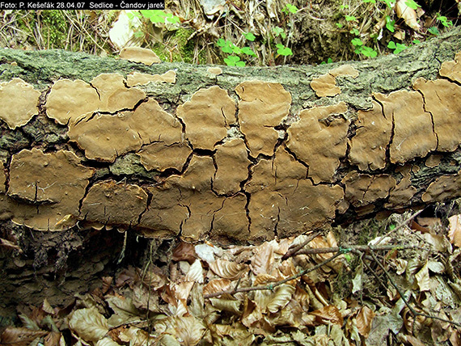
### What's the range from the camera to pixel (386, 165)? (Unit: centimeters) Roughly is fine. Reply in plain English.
The camera sees pixel (386, 165) at a depth of 49cm.

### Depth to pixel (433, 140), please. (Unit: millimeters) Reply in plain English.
Relative to the camera, pixel (433, 140) sits at a depth of 489mm.

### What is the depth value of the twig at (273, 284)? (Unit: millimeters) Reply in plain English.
The range from the camera to the twig at (273, 284) is 686mm.

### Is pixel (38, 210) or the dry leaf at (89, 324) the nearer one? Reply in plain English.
Checking pixel (38, 210) against the dry leaf at (89, 324), the one with less depth is pixel (38, 210).

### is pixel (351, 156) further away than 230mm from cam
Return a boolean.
True

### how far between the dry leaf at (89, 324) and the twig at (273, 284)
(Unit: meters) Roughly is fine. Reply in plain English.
Measured point to point, the dry leaf at (89, 324) and the twig at (273, 284) are 0.29m apart.

